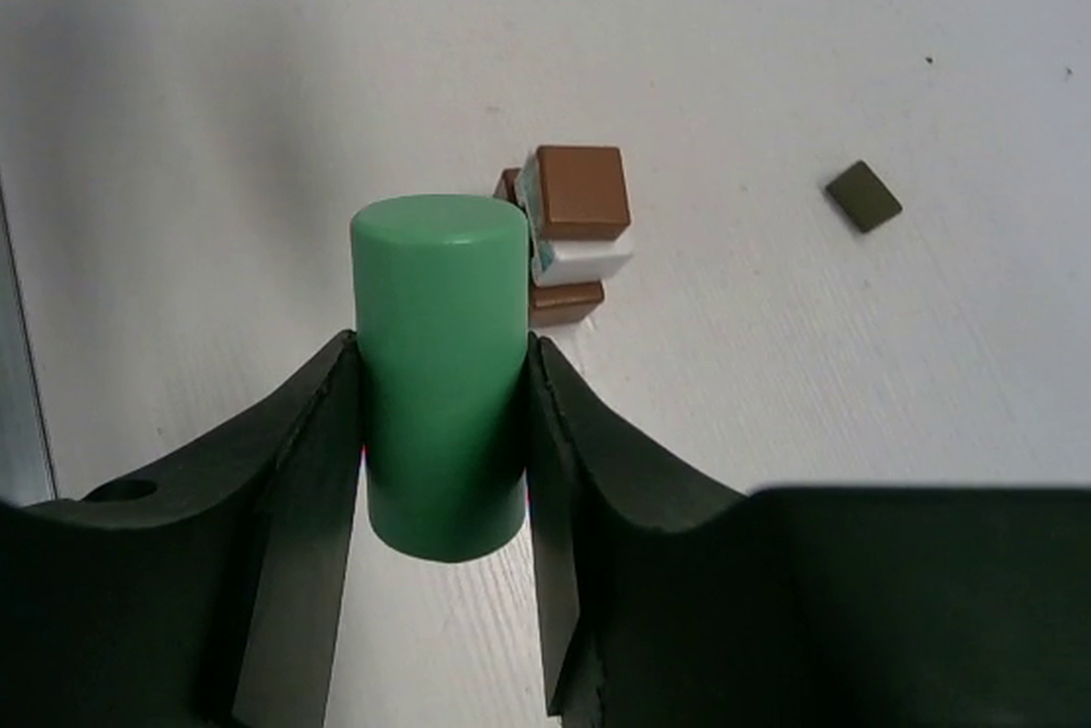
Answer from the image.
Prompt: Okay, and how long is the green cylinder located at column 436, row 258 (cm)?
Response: 6.3 centimeters

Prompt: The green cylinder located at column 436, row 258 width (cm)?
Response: 2.6 centimeters

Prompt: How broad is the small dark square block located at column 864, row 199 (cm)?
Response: 2.9 centimeters

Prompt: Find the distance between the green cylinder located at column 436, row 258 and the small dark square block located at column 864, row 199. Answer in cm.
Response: 30.1 centimeters

